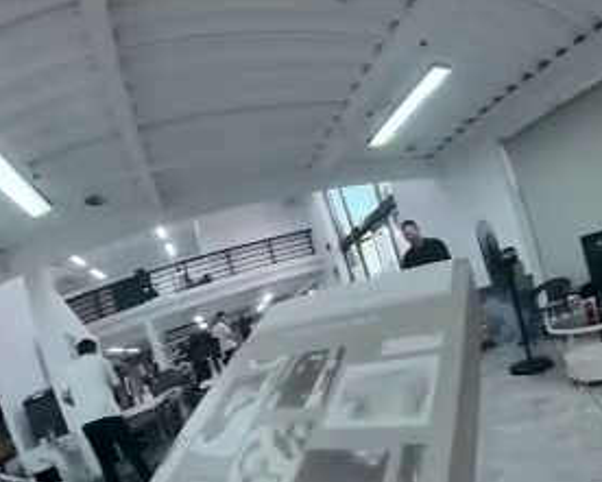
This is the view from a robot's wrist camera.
Question: distance camera pixel 485,230
Give it in feet.
Answer: 8.4 feet

Question: distance camera pixel 531,323
Give it in feet.
Answer: 10.0 feet

Question: distance camera pixel 496,302
Give it in feet.
Answer: 11.2 feet

